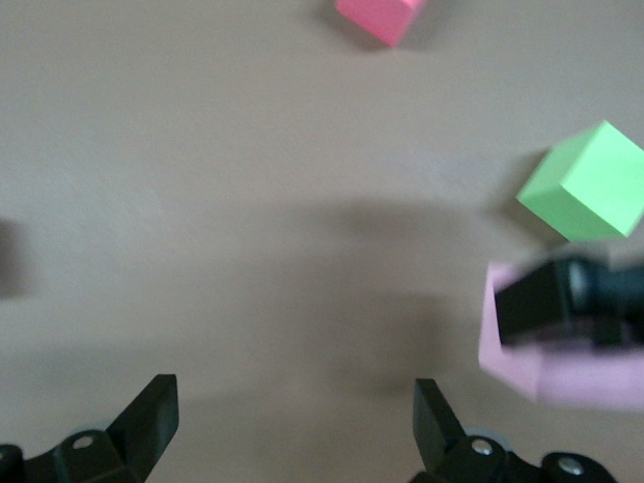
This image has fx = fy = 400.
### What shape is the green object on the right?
It is shaped like a cube.

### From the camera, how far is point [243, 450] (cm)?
31.8cm

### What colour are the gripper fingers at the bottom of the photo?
Black

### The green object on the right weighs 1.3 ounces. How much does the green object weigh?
1.3 ounces

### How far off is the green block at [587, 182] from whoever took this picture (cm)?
28.8cm

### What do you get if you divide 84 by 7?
84 divided by 7 is 12.

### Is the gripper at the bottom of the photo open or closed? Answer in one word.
Open

